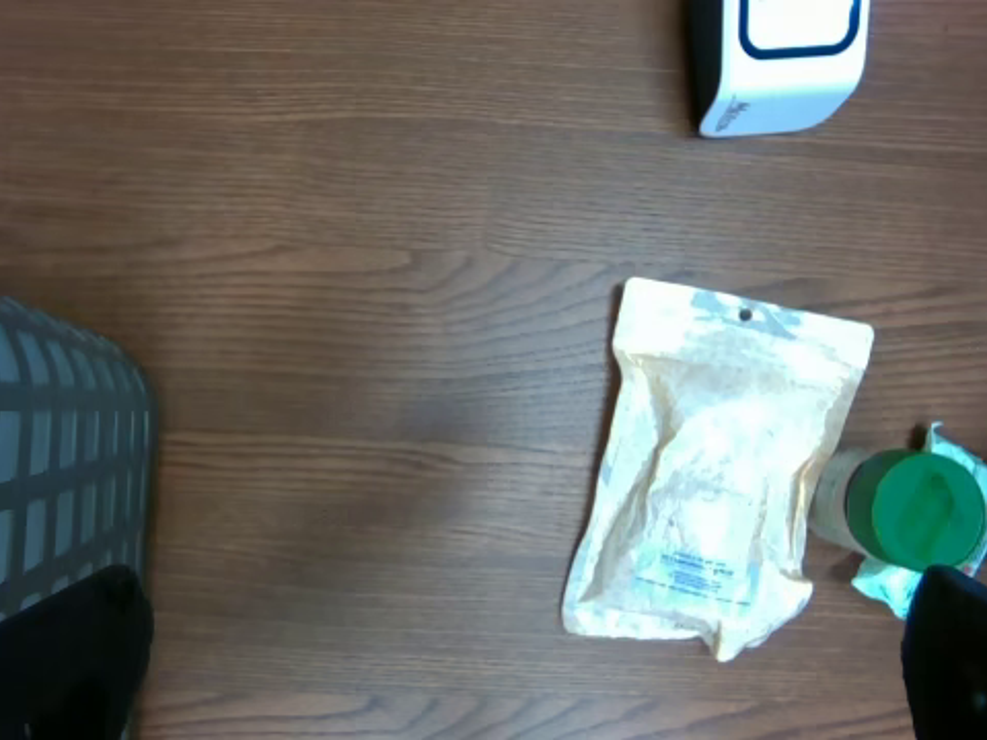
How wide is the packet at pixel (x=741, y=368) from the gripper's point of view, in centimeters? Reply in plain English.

The packet at pixel (x=741, y=368) is roughly 13.1 cm across.

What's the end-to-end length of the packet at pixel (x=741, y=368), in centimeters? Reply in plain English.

Lengthwise, the packet at pixel (x=741, y=368) comes in at around 21.7 cm.

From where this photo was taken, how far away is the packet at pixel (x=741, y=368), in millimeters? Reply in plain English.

From the lens, the packet at pixel (x=741, y=368) is about 419 mm away.

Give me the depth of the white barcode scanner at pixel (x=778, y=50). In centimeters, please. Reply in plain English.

Measured from the camera, the white barcode scanner at pixel (x=778, y=50) is 38.5 cm away.

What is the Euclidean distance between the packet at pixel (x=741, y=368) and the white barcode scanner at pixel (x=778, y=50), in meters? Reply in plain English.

The real-world distance between the packet at pixel (x=741, y=368) and the white barcode scanner at pixel (x=778, y=50) is approximately 0.188 m.

